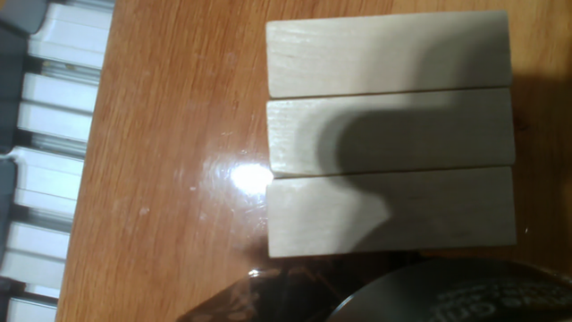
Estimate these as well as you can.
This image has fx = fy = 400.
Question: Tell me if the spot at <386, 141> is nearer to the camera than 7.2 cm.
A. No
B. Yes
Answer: A

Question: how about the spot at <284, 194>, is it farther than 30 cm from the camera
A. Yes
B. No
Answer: B

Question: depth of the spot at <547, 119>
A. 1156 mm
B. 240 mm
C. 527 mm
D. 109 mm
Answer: B

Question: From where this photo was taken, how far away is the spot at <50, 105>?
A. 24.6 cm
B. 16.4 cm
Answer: A

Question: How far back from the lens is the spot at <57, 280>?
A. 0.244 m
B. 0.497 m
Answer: A

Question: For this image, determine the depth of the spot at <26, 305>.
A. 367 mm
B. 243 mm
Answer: B

